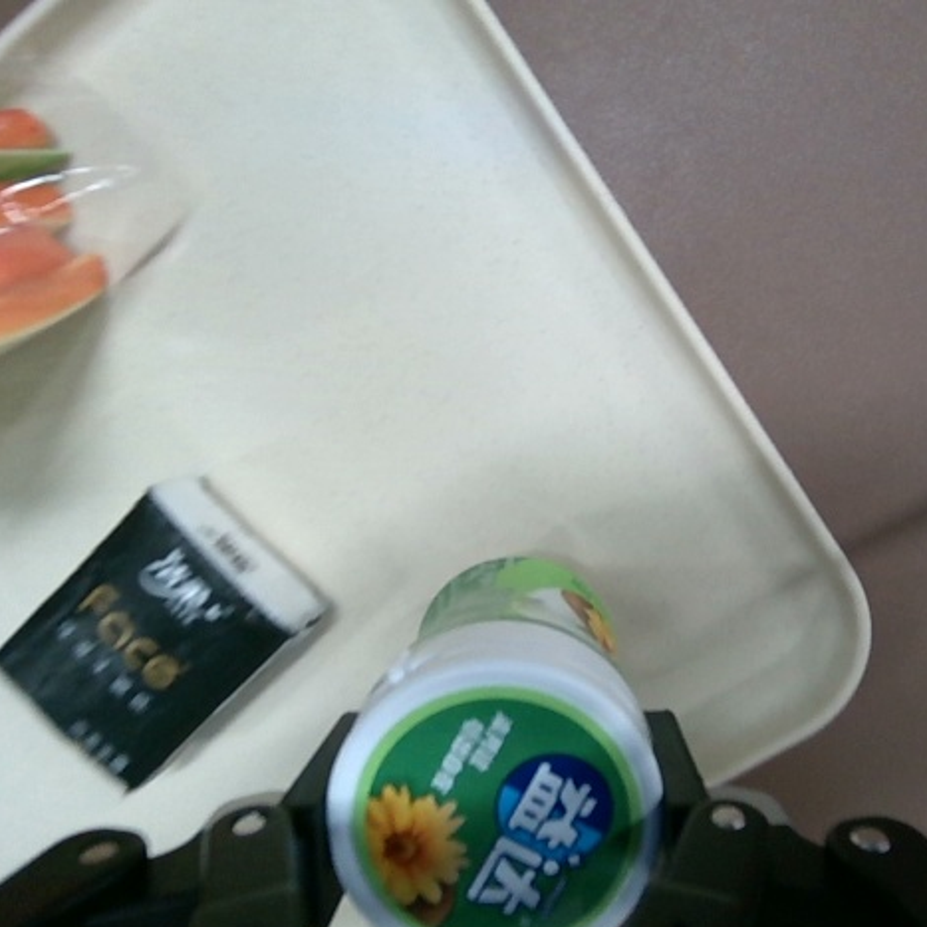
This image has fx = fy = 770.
**In standard pixel coordinates, does the gum have a larger x-coordinate than the black packet near [159, 652]?**
yes

**Would the black packet near [159, 652] lead if the gum and the black packet near [159, 652] got reeled in toward the camera together?**
no

**If the box drawn around the black packet near [159, 652] is expanded until it covers the gum too, which vertical edge of the box stays where it was, the left or right one?**
left

**With two side-by-side cameras at this spot, which would have the smaller pixel offset between views: the gum or the black packet near [159, 652]?**
the black packet

